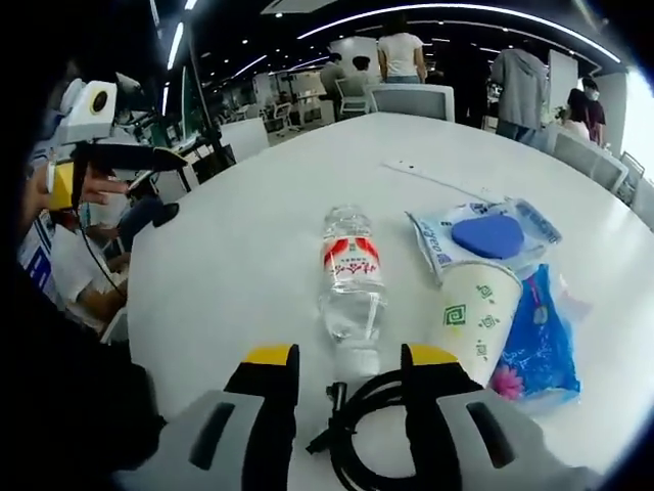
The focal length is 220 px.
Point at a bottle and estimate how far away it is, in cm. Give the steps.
Location: (353, 292)
Opposite edges: (320, 298), (383, 285)
Size in the image = sqrt((383 - 320)^2 + (298 - 285)^2) = 64 px
True size: about 5.1 cm
Distance from the camera = focal length * true size / size in the image = 220 * 5.1 / 64 = 17.5 cm
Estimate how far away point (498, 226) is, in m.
0.238
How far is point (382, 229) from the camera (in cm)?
28.5
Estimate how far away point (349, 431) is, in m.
0.113
